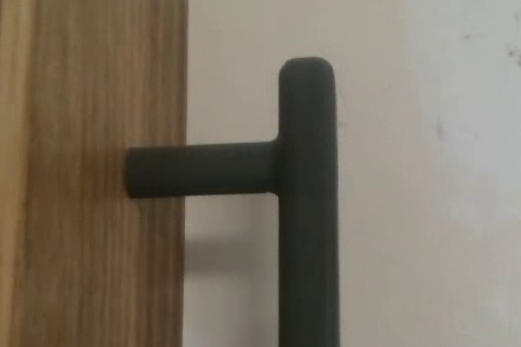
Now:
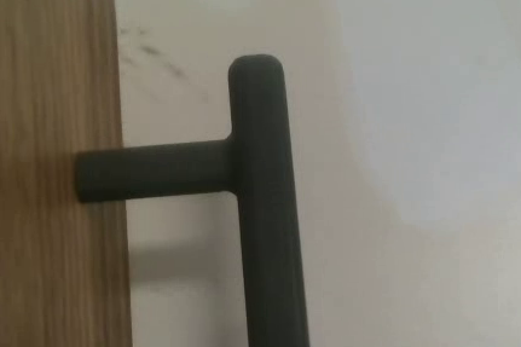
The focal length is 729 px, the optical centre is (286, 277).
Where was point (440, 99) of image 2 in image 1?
out of view
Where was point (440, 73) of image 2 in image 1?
out of view
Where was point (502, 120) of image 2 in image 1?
out of view
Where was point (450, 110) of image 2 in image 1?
out of view
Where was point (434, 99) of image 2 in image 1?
out of view
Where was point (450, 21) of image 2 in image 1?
out of view
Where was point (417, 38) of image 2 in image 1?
out of view
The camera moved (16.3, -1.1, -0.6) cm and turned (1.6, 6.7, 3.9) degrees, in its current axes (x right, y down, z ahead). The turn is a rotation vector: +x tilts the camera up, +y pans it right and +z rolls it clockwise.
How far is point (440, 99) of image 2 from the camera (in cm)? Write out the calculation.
Same point in image 1: out of view, so can't triangulate
Depth ≈ 25.9 cm
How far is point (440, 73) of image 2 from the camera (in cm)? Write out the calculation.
Same point in image 1: out of view, so can't triangulate
Depth ≈ 26.1 cm
